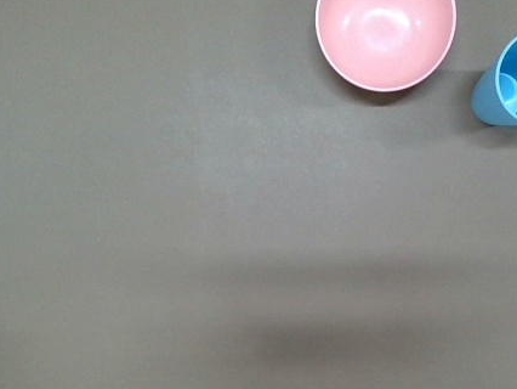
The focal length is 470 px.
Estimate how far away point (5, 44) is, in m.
0.50
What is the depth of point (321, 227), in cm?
53.2
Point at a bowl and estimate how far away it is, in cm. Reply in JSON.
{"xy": [385, 13], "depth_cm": 48.1}
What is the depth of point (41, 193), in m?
0.53
